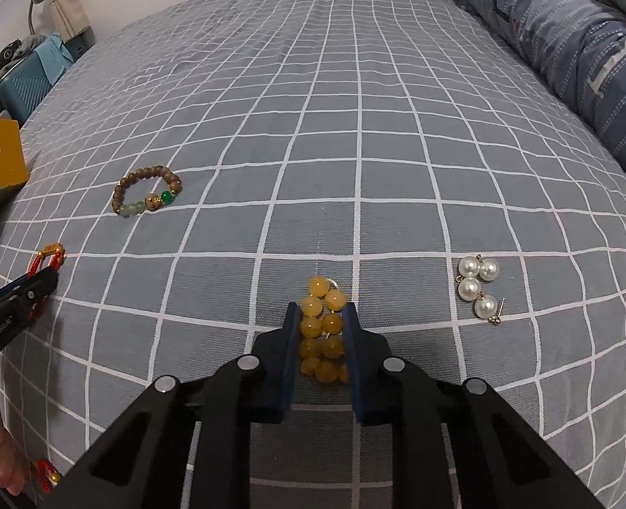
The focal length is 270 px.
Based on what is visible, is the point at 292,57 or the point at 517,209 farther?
the point at 292,57

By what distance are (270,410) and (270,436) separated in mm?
49

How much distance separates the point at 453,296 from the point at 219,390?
0.112 meters

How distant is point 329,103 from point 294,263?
16.8cm

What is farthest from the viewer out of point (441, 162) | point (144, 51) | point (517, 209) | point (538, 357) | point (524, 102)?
point (144, 51)

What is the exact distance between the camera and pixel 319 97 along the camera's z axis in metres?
0.230

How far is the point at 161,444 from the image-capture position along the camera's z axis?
0.044 meters

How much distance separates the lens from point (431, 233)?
0.139m

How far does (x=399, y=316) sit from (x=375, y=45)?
41.1 cm

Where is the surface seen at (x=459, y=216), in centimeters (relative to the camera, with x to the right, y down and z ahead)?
(8.7, -2.2, 14.3)

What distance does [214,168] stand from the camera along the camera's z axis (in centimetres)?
18.0

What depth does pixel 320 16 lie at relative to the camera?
41.9 cm

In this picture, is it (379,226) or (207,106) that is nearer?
(379,226)

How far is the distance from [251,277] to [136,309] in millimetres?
71

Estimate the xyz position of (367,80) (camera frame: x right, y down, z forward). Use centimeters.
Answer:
(5.8, -19.1, 25.0)

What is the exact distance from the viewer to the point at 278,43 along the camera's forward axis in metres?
0.344

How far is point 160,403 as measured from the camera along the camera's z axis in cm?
5.7

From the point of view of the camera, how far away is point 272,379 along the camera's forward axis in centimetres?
7.3

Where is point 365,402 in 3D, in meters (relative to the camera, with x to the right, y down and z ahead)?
(0.014, 0.040, 0.064)

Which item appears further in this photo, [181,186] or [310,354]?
[181,186]

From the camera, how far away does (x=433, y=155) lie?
0.568 feet

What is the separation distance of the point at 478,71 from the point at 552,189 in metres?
0.261

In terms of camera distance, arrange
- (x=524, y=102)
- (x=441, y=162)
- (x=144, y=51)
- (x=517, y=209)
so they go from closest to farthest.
(x=517, y=209) → (x=441, y=162) → (x=524, y=102) → (x=144, y=51)
